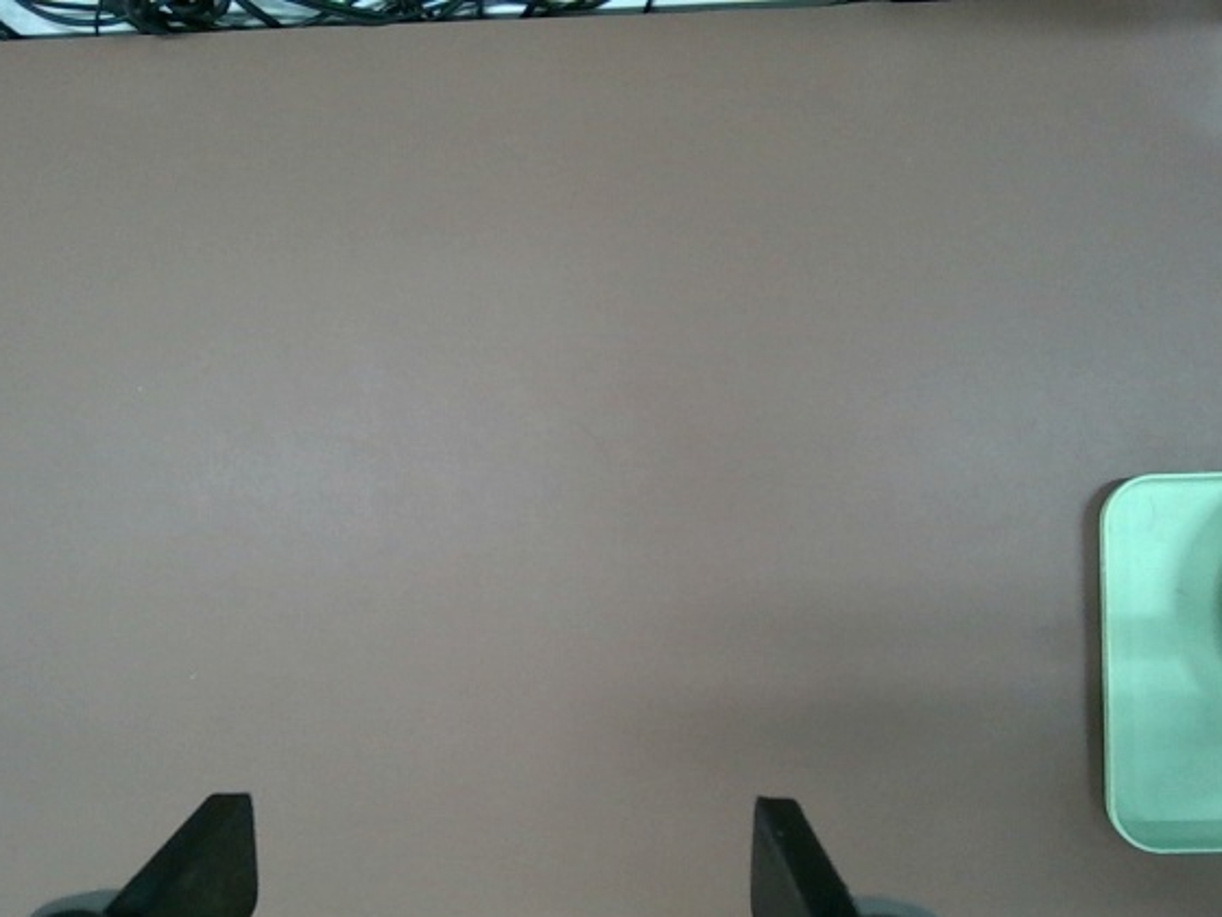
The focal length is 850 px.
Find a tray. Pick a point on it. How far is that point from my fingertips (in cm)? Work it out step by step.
Where the fingertips would meet: at (503, 853), depth ≈ 16.4 cm
Tray: at (1177, 658), depth ≈ 58.5 cm
Forward = object depth - fingertip depth = 58.5 - 16.4 = 42.1 cm
Right of the fingertips ≈ 44.4 cm
Down from the fingertips ≈ 2.5 cm
Distance = sqrt(forward^2 + right^2 + down^2) = sqrt(42.1^2 + 44.4^2 + 2.5^2) = 61.2 cm
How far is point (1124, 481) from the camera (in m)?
0.590
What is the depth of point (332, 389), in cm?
61.0
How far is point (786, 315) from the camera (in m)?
0.599
